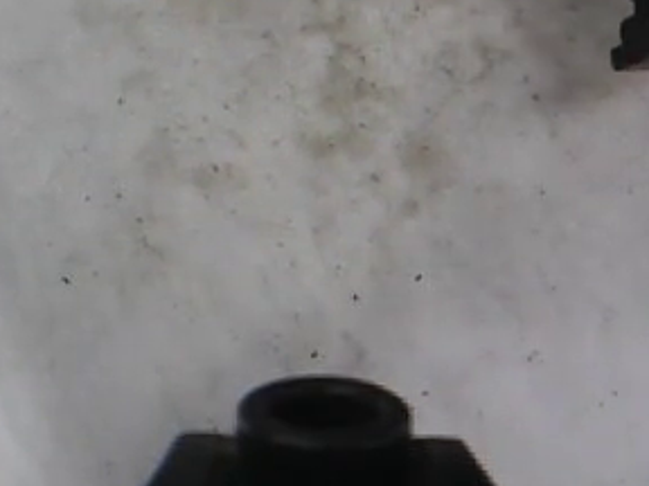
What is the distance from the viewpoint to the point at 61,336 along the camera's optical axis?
10.54 inches

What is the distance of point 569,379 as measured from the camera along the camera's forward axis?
0.948 ft

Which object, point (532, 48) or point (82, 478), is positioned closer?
point (82, 478)

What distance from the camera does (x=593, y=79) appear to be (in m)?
0.312

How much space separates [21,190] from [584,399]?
15.2 cm

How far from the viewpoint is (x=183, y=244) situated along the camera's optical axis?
27.9cm

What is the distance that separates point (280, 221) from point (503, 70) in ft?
0.254

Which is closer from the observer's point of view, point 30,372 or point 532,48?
point 30,372

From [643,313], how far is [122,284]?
0.136 meters

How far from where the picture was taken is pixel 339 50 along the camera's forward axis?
0.984ft

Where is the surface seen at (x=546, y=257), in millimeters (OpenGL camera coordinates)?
(59, -4, -296)

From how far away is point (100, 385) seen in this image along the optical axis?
267 mm

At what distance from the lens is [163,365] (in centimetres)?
27.1

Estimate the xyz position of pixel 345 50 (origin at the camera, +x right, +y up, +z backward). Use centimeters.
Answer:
(0.6, 5.2, -30.0)

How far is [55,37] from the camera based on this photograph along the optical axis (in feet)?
0.938

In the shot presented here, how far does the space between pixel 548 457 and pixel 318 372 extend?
0.062m

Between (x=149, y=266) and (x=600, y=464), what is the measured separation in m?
0.124

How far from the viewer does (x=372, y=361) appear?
281 mm

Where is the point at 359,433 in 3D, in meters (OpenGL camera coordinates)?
(0.003, -0.018, -0.109)
